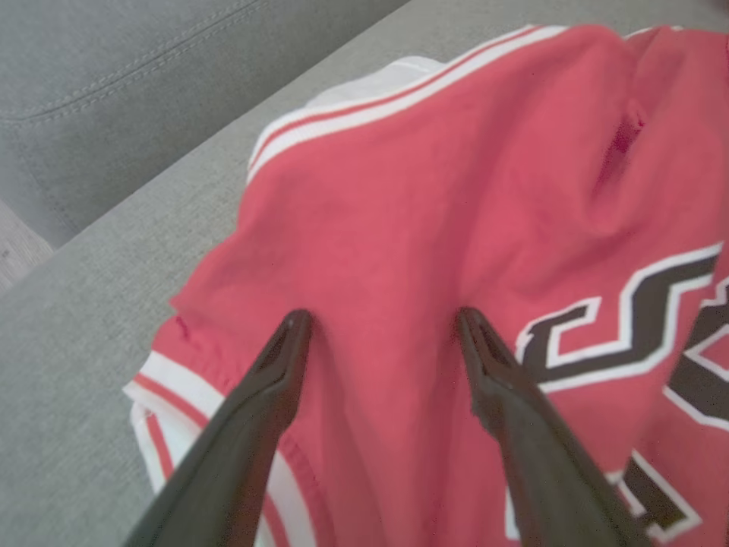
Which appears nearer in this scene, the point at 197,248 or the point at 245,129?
the point at 197,248

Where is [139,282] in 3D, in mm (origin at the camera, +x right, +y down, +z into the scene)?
(-96, 4, 161)

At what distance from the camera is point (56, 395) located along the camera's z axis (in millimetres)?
144

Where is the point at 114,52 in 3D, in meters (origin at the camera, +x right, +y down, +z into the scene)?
(-0.178, -0.157, 0.271)

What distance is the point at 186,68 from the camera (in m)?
0.29

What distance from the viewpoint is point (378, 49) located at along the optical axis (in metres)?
0.23

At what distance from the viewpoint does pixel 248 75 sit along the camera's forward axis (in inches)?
12.69

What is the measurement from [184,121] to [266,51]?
92 mm

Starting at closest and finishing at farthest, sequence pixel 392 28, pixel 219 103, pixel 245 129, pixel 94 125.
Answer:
1. pixel 245 129
2. pixel 392 28
3. pixel 94 125
4. pixel 219 103

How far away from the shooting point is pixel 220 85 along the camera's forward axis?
0.31 m

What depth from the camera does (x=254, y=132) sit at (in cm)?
19.8

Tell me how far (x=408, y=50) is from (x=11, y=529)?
0.28 meters

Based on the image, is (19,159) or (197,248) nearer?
(197,248)

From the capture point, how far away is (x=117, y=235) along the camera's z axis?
0.567 feet

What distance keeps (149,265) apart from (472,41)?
21.2cm

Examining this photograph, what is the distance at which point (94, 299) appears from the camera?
6.29 inches

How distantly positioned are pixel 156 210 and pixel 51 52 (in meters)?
0.19

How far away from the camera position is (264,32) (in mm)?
318

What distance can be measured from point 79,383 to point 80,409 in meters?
0.01

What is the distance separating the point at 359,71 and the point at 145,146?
186 millimetres

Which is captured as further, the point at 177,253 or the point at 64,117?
the point at 64,117

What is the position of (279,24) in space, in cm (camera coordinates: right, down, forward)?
(-7.1, -21.1, 32.2)

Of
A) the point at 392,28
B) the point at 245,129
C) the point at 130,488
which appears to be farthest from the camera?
the point at 392,28
